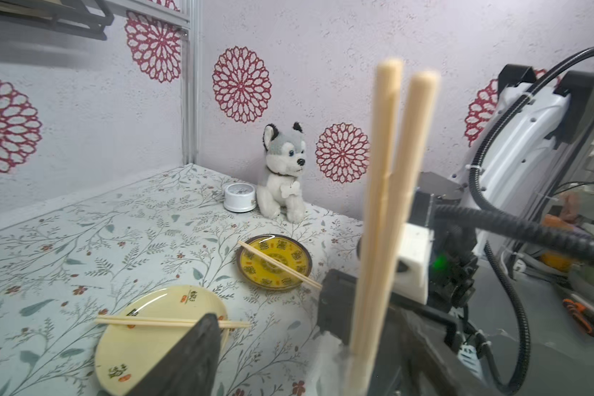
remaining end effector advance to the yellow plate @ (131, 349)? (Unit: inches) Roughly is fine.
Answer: 5 in
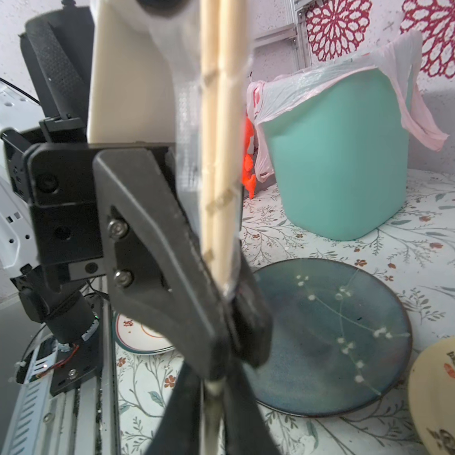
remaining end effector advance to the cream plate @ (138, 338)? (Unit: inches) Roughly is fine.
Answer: 8 in
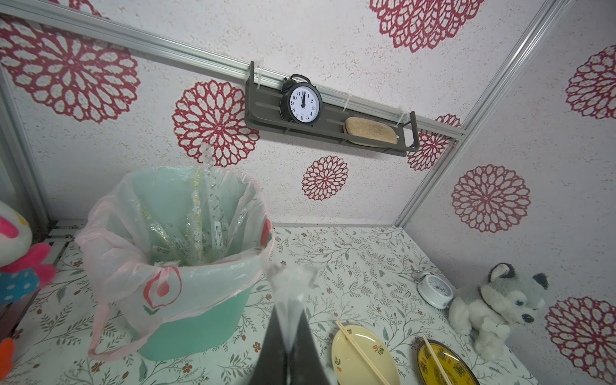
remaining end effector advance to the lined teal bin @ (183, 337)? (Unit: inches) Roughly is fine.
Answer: 6 in
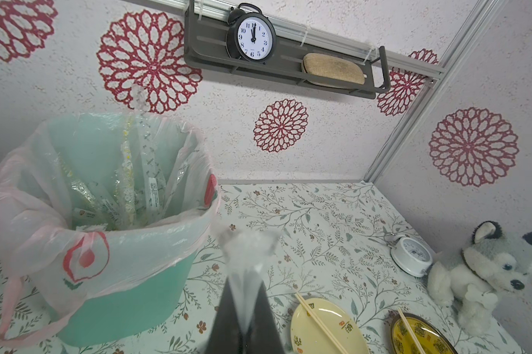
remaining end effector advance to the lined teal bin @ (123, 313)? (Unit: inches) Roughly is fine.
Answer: 6 in
